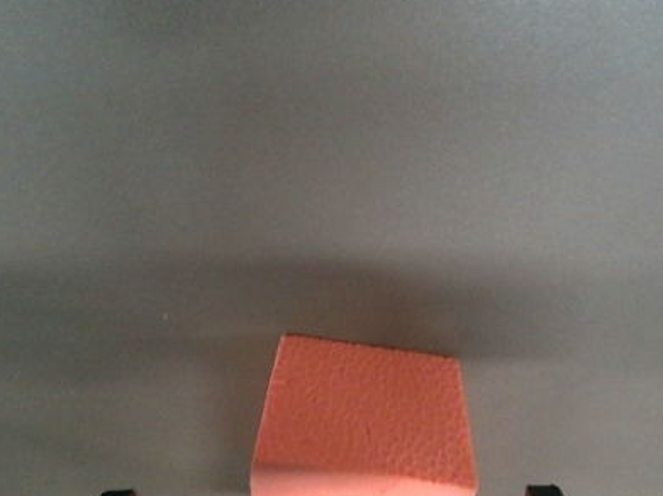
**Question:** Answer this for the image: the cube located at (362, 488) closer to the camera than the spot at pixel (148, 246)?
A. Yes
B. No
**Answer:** A

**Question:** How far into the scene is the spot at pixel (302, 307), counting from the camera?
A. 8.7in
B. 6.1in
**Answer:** A

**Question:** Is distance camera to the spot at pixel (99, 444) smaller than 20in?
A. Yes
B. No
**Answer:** A

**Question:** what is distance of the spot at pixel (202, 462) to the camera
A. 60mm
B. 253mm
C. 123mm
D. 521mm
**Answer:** B

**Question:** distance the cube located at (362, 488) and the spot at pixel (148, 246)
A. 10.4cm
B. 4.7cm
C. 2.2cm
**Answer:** A

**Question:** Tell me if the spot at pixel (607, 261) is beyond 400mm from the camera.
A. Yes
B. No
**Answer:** B

